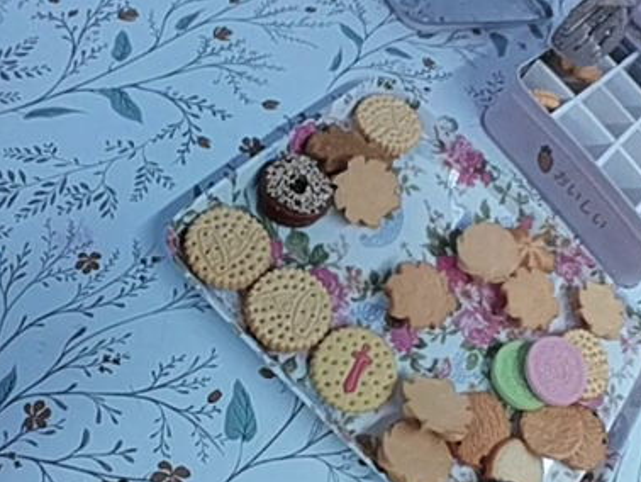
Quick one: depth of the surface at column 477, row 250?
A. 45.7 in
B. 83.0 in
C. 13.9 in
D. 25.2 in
C
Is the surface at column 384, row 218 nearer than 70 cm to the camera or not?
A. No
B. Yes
B
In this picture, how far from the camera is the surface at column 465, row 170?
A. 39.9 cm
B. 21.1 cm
A
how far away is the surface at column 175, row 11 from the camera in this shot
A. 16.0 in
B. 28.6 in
A
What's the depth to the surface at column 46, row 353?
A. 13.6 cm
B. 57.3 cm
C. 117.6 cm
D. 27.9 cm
D
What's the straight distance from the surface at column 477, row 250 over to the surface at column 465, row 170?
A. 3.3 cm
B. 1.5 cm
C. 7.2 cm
C
